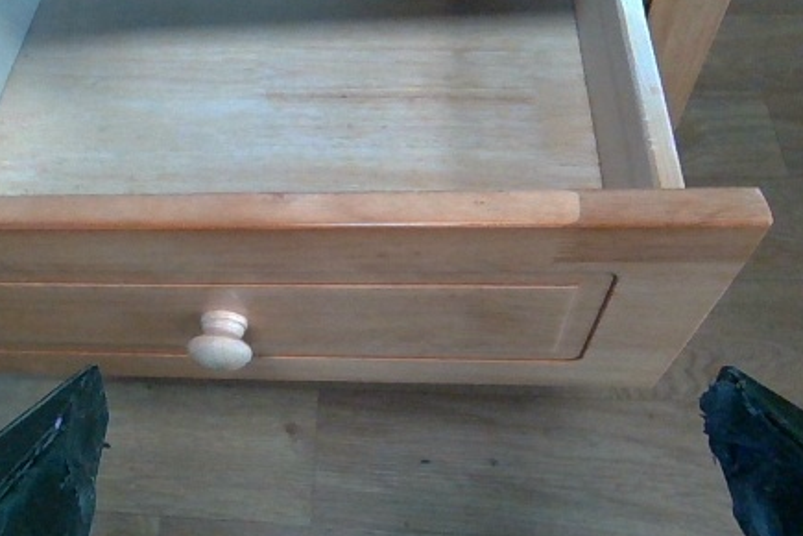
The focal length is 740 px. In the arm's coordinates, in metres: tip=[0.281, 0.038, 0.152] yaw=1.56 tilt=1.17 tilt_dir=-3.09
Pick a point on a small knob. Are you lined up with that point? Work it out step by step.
Small knob: at (218, 350)
Where the gripper would land if it went straight down: below the picture
Offset right in the picture ~ -0.073 m
Offset up in the picture ~ 0.084 m
Picture right, in the arm's axes = (cos(yaw), sin(yaw)) = (cos(1.56), sin(1.56)) = (0.011, 1.000)
Picture up, in the arm's axes = (-sin(yaw), cos(yaw)) = (-1.000, 0.011)
Move = offset right * picture right + offset up * picture up = -0.073 * (0.011, 1.000) + 0.084 * (-1.000, 0.011) = (-0.085, -0.072) m
Target = tip + move = (0.281, 0.038) + (-0.085, -0.072) = (0.196, -0.034) m
Length of the move = sqrt((-0.085)**2 + (-0.072)**2) = 0.111 m
Lined up (within 0.02 m)? 0.111 >= 0.02, so no
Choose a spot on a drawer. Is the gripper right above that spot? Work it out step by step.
Drawer: at (371, 132)
Where the gripper would land if it went straight down: below the picture
Offset right in the picture ~ -0.015 m
Offset up in the picture ~ 0.229 m
Picture right, in the arm's axes = (cos(yaw), sin(yaw)) = (cos(1.56), sin(1.56)) = (0.011, 1.000)
Picture up, in the arm's axes = (-sin(yaw), cos(yaw)) = (-1.000, 0.011)
Move = offset right * picture right + offset up * picture up = -0.015 * (0.011, 1.000) + 0.229 * (-1.000, 0.011) = (-0.229, -0.012) m
Target = tip + move = (0.281, 0.038) + (-0.229, -0.012) = (0.052, 0.026) m
Length of the move = sqrt((-0.229)**2 + (-0.012)**2) = 0.229 m
Lined up (within 0.02 m)? 0.229 >= 0.02, so no
